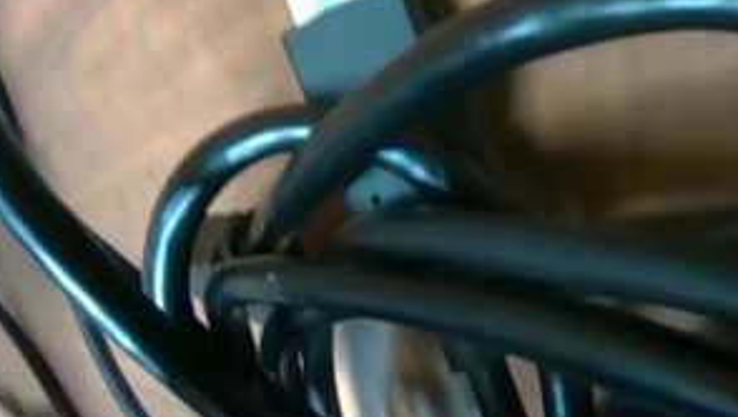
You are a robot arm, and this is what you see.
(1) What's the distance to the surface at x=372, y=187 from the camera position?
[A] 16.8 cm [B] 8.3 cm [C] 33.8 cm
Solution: [B]
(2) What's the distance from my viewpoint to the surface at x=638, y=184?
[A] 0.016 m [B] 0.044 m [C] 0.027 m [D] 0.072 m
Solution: [D]
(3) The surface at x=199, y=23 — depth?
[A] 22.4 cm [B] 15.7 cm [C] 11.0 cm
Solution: [C]
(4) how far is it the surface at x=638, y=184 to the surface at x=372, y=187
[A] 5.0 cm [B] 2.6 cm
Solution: [B]
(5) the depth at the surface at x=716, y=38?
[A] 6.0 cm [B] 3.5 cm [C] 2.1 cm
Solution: [A]
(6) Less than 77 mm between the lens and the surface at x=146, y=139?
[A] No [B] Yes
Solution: [A]
